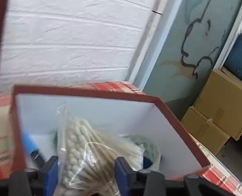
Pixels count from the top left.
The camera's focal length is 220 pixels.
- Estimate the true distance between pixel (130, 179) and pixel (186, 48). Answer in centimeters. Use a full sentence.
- The vector from pixel (130, 179) to pixel (186, 48) has a length of 95.0 centimeters.
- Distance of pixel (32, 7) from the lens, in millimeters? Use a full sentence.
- The depth of pixel (32, 7) is 396 millimeters.
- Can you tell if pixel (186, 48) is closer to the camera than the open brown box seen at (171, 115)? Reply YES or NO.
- NO
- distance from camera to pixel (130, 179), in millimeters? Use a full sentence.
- The estimated depth of pixel (130, 179) from the camera is 101 millimeters.
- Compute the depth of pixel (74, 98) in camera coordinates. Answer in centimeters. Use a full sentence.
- From the viewpoint of this photo, pixel (74, 98) is 33.7 centimeters away.
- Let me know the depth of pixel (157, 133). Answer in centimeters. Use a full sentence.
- The camera sees pixel (157, 133) at a depth of 41.7 centimeters.
